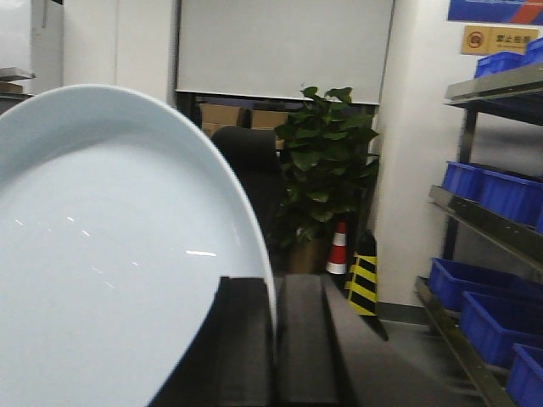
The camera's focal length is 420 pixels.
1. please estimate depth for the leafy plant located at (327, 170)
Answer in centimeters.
270.2 centimeters
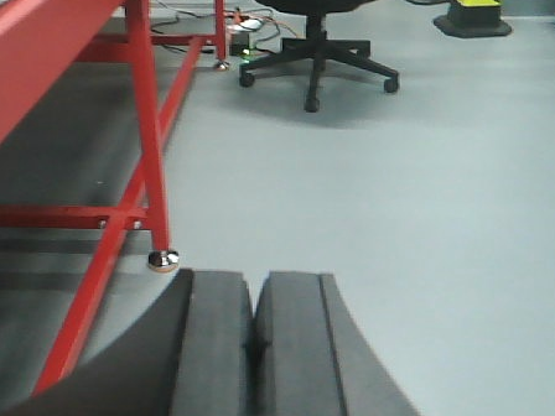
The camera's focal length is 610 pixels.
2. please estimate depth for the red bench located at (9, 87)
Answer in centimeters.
58.7 centimeters
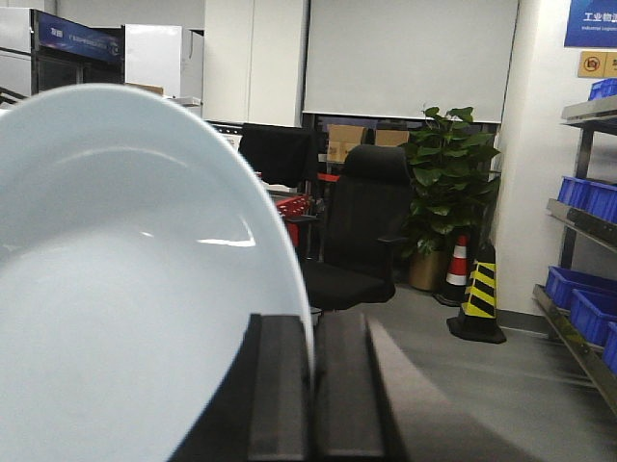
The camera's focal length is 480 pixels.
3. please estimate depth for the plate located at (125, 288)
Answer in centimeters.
16.3 centimeters
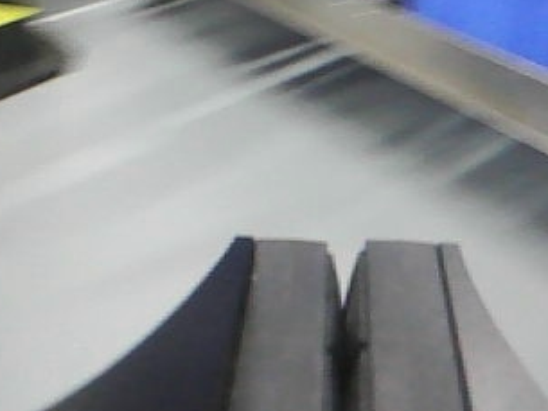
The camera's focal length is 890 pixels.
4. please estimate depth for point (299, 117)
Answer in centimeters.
191.2 centimeters
